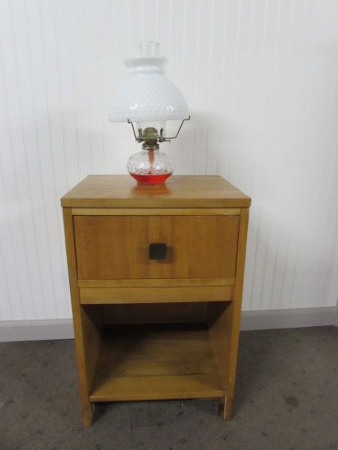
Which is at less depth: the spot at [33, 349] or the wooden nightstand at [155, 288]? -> The wooden nightstand at [155, 288].
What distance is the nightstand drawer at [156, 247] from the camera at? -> 95.8 cm.
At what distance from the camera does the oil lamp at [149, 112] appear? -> 95.7 cm.
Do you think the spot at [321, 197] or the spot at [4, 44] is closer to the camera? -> The spot at [4, 44].
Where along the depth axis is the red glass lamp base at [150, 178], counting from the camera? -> 107.7 cm.
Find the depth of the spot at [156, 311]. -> 141.2 cm.
